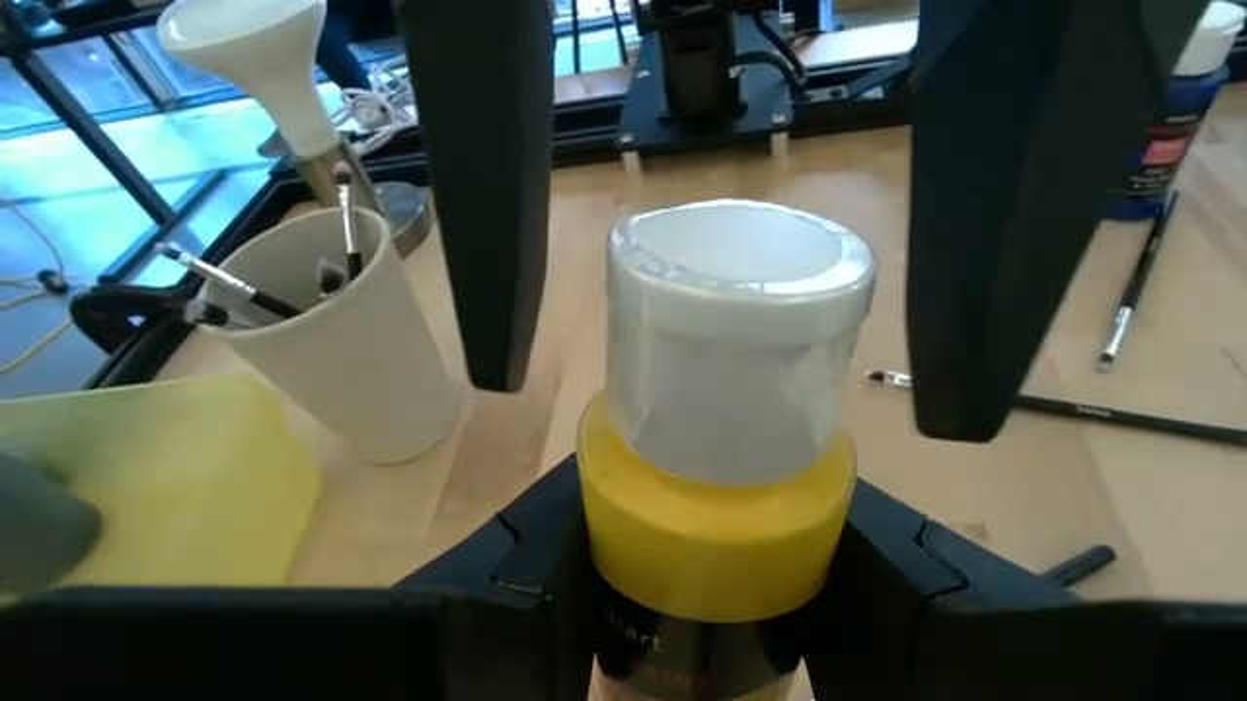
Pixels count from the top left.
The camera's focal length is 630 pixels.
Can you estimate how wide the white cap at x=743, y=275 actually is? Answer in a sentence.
A gripper closing on the white cap at x=743, y=275 needs an opening of about 2.4 cm.
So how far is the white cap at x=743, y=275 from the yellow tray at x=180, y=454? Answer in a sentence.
As the crow flies, the white cap at x=743, y=275 to the yellow tray at x=180, y=454 is 38.8 cm.
